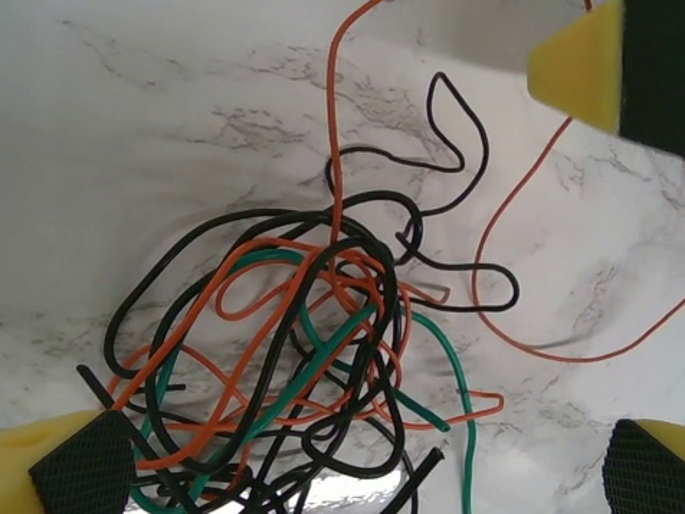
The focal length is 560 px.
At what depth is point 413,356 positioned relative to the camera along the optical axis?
0.21 meters

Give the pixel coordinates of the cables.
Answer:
(294, 359)

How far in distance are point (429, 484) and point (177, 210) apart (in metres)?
0.14

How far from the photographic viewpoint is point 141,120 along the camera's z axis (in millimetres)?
171

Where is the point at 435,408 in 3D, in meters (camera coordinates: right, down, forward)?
(0.036, 0.059, 0.216)

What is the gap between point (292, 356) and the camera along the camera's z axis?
0.621ft

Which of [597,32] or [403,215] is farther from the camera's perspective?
[403,215]

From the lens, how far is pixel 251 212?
0.598 feet

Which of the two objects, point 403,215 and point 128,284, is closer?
point 128,284

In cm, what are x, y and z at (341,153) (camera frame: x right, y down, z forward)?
(0.0, -3.7, 20.0)

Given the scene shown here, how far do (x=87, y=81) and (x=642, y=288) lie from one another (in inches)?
10.16

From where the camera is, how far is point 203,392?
0.578 feet

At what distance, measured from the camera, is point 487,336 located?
0.751 feet

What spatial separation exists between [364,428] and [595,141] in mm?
172

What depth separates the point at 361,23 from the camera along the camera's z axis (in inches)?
8.11

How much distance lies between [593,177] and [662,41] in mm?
133

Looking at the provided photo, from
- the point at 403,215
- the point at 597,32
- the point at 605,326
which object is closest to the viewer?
the point at 597,32

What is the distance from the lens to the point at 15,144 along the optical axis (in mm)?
156
